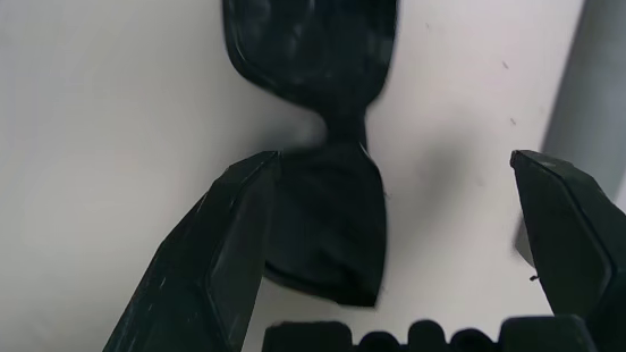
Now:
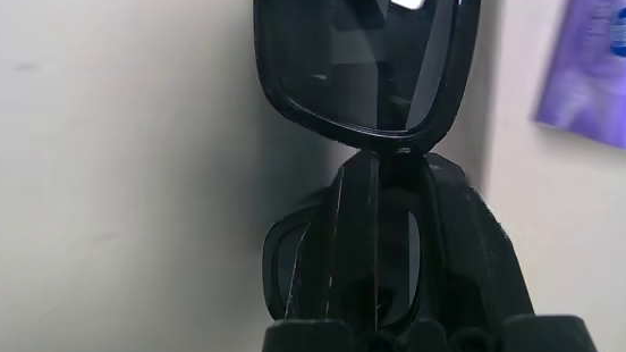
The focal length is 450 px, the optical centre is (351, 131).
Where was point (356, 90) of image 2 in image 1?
moved
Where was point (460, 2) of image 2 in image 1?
moved
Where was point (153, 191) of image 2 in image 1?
[423, 168]
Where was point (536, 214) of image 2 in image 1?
out of view
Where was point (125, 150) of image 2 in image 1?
[414, 122]
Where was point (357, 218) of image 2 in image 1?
on the gripper
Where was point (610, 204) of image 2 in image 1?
out of view
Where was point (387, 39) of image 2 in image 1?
moved
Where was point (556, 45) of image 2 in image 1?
out of view
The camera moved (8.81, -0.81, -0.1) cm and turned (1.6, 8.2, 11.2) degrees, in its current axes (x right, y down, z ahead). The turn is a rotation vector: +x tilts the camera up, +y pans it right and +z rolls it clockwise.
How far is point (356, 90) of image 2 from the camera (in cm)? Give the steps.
In image 1: it moved, so can't triangulate
Depth by eye ≈ 11.4 cm
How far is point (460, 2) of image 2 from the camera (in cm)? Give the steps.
In image 1: it moved, so can't triangulate
Depth by eye ≈ 10.9 cm
